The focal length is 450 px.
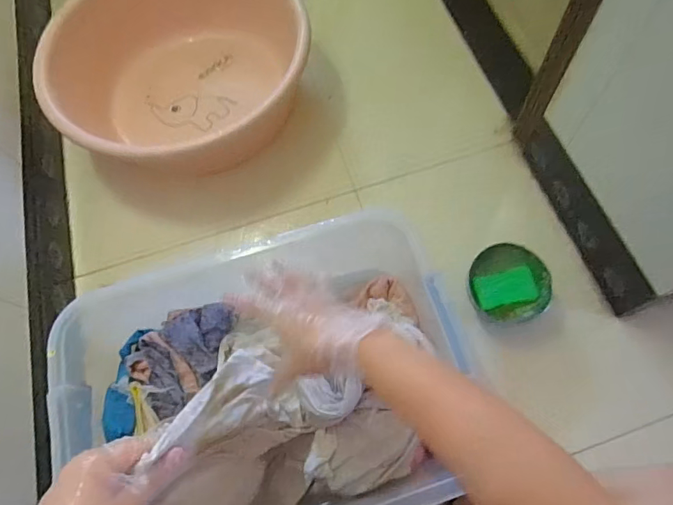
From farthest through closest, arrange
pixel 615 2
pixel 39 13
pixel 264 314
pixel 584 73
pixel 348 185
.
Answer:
pixel 39 13 > pixel 348 185 > pixel 584 73 > pixel 615 2 > pixel 264 314

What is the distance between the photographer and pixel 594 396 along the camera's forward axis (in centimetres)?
80.4

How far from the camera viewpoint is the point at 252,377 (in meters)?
0.524

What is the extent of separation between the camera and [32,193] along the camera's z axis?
0.895 m

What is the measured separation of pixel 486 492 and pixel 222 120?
0.942 meters

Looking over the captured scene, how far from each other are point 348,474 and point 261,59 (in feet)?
3.020

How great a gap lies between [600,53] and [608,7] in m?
0.063

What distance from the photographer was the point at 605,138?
0.688 metres

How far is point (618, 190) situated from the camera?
0.698 metres

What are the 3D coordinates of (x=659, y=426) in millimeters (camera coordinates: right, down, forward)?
(510, 274, 683)

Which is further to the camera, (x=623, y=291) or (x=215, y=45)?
(x=215, y=45)

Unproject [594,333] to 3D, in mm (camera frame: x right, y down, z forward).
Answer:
(481, 151, 813)

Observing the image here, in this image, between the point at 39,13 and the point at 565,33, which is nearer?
the point at 565,33

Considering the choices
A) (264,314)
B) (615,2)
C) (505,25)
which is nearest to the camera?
(264,314)

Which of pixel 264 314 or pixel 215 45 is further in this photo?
pixel 215 45

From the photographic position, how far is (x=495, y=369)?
30.91 inches

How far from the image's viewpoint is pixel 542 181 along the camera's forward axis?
87.8 centimetres

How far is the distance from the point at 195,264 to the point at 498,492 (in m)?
0.516

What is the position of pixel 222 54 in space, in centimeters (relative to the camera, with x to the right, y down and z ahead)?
(-26.9, -46.9, 108.4)

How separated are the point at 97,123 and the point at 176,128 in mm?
166

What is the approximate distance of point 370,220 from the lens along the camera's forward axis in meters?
0.603

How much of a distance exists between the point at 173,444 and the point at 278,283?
16.9cm

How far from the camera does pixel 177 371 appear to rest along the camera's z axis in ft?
2.088
